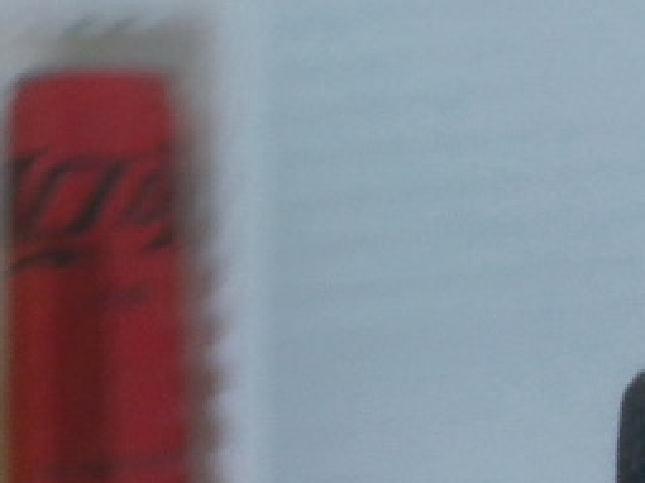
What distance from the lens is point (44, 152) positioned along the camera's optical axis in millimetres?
326

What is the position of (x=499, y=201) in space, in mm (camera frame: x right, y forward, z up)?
(62, 407, 14)

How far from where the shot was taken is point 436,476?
1.275 ft

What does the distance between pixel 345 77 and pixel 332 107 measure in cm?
1.2

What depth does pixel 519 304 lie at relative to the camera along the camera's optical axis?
40.0 centimetres

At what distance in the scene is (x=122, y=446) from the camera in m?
0.319

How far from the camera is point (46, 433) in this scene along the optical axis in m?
0.318

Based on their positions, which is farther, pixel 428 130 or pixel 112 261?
pixel 428 130

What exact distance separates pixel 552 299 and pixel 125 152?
160 millimetres

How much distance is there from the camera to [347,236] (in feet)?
1.321

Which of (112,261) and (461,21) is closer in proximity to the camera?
(112,261)

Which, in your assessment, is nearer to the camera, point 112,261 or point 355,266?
point 112,261

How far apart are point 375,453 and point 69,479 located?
11.4cm

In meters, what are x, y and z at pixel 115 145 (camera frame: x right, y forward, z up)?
(-0.060, 0.330, 0.028)

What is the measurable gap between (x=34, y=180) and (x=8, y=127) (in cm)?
2.2

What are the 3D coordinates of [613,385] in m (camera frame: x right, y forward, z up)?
(0.097, 0.397, -0.048)

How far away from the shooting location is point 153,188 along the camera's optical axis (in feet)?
1.112

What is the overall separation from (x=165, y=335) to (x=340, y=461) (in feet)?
0.292

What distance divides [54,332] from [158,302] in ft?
0.101

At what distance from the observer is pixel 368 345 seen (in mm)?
396

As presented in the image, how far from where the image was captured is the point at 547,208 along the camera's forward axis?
407mm
